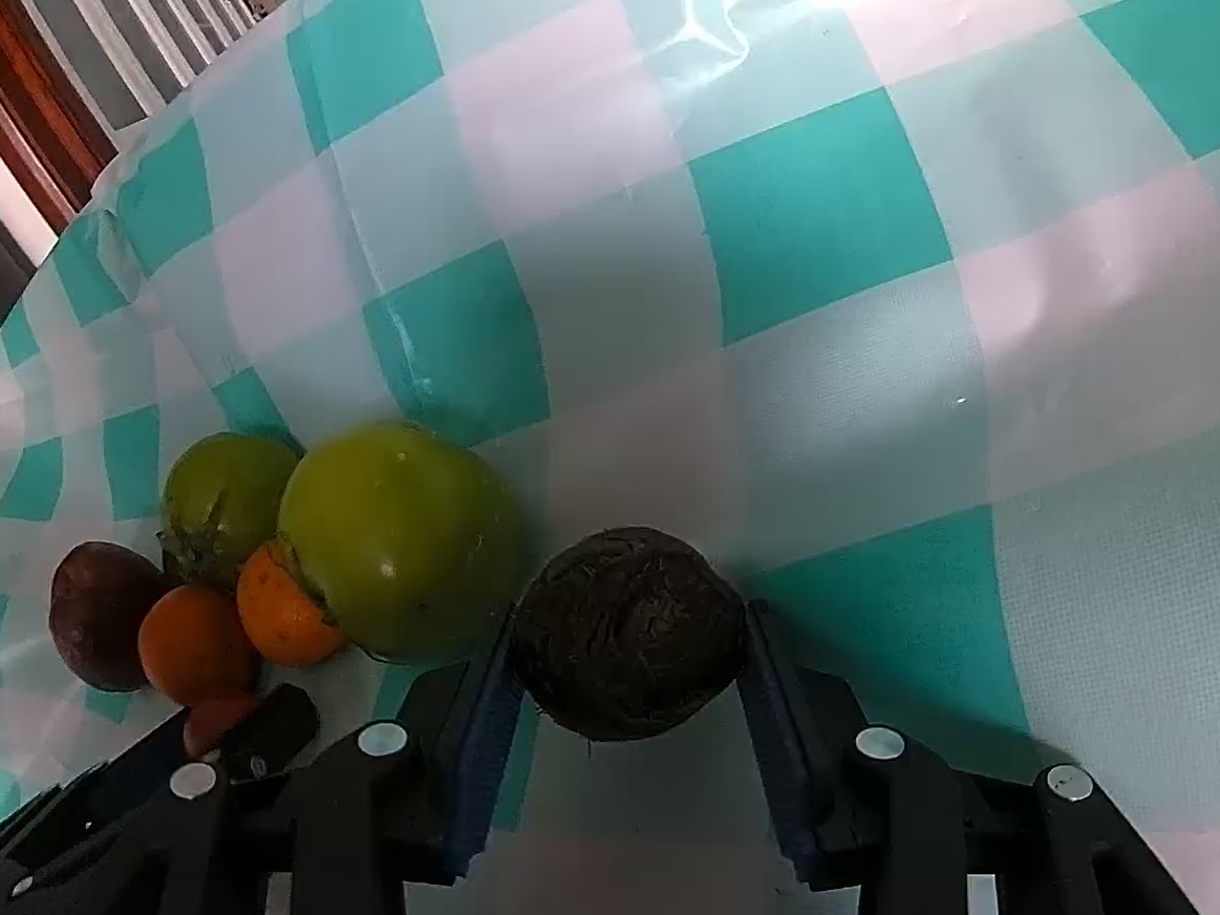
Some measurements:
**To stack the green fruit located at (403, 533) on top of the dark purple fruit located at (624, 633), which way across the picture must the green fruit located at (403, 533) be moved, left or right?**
right

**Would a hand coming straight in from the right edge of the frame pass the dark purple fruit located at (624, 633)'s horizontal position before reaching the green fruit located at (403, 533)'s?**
yes

